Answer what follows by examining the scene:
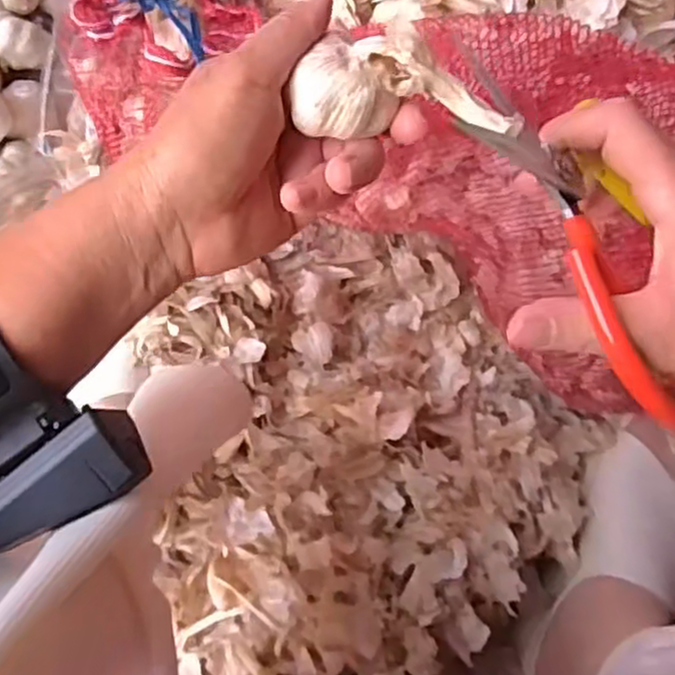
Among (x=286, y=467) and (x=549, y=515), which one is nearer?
(x=286, y=467)

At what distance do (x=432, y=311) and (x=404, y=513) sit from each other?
162 millimetres

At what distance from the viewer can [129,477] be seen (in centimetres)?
27.2

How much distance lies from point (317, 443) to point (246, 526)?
74 mm

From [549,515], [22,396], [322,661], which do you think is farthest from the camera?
[549,515]

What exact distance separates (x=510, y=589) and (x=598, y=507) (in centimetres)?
11.1

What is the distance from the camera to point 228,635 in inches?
20.76

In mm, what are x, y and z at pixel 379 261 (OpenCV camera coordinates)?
(31, -65, 596)

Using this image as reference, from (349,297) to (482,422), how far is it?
0.14 meters

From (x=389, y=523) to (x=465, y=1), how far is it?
350 mm

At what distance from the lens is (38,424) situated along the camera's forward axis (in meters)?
0.27

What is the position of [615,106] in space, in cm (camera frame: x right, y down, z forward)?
(10.7, -9.2, 28.7)

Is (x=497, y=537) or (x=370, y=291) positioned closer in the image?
(x=497, y=537)

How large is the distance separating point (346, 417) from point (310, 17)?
0.968 feet

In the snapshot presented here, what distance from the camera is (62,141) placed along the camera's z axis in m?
0.53

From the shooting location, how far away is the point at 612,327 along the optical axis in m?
0.28

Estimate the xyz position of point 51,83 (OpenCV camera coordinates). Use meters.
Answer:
(-0.228, -0.203, 0.539)

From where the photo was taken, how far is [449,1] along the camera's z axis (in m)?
0.47

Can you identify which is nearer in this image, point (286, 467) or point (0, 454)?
point (0, 454)

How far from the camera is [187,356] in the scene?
0.52m

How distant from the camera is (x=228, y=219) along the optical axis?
10.92 inches

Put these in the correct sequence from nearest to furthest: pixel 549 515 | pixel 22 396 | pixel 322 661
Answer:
pixel 22 396 → pixel 322 661 → pixel 549 515

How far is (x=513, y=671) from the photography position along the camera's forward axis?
603 millimetres
